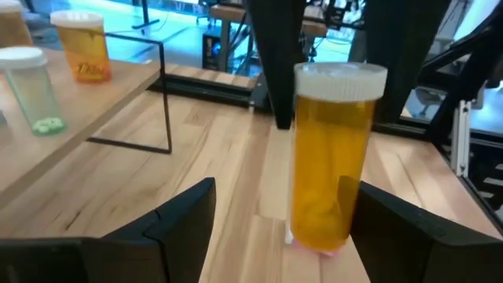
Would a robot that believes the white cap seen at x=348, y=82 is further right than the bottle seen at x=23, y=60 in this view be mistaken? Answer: no
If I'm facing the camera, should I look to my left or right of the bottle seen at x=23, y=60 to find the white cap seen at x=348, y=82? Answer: left
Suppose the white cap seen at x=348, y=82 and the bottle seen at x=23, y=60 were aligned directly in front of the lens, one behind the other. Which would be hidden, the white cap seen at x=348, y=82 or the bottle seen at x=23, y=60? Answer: the bottle
